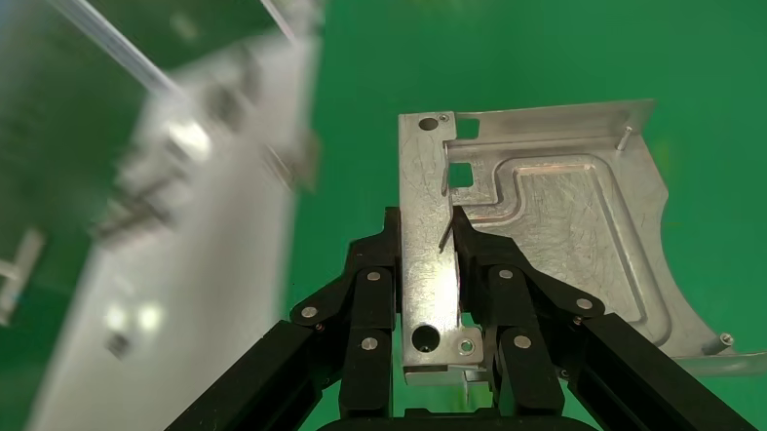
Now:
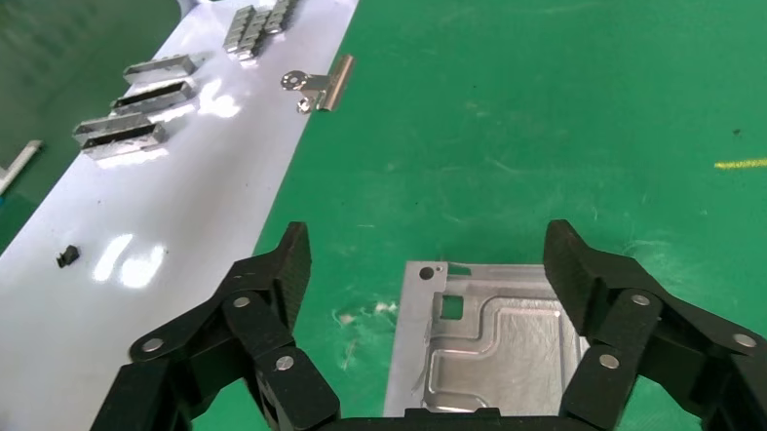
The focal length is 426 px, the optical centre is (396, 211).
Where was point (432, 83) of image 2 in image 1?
[391, 136]
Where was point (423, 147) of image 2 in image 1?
hidden
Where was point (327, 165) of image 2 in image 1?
[323, 227]
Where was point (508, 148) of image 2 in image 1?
hidden
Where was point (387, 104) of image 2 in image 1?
[359, 163]
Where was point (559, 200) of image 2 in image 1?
hidden
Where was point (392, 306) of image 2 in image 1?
hidden
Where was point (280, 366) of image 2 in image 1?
on the gripper
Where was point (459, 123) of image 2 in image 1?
hidden
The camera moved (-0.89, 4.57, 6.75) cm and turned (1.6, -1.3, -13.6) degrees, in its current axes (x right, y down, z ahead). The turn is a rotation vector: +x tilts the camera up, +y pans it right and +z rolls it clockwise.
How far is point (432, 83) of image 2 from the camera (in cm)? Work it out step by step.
In image 1: (391, 136)
Lens distortion: small
Without the rotation = (391, 136) rotated by (-1.6, 1.3, 13.6) degrees = (417, 150)
Disparity in y = 150 - 83 = 67 px
Pixels from centre = 150 - 211 = -61 px
Depth = (focal length * move down - pixels from centre * move ahead) / disparity = (426 * 4.57 - (-61) * 6.75) / 67 = (1946.82 - (-411.75)) / 67 = 2358.57 / 67 = 35.2 cm
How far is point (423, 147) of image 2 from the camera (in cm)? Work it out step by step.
In image 1: hidden, so can't triangulate
Estimated depth: about 31.1 cm
